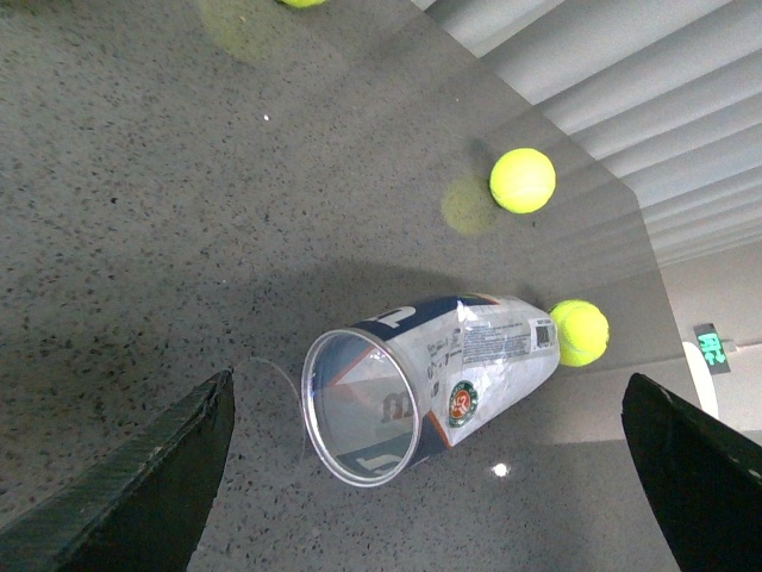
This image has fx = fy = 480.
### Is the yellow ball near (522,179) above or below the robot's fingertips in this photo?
above

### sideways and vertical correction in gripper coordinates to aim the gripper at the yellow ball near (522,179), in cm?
right 13.6 cm; down 7.2 cm

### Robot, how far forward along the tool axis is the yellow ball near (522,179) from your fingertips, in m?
0.399 m

